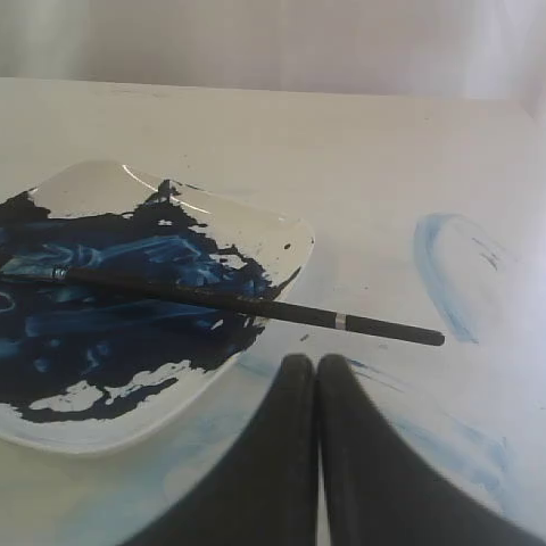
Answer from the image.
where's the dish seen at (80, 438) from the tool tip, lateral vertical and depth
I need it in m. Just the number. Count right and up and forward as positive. (-0.11, -0.11, +0.12)
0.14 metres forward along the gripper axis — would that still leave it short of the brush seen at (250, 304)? yes
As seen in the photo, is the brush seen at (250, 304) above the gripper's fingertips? yes
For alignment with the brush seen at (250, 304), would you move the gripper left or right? left
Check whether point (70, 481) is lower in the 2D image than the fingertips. yes
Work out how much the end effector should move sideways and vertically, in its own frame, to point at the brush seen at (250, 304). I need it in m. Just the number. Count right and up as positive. (-0.03, -0.08)
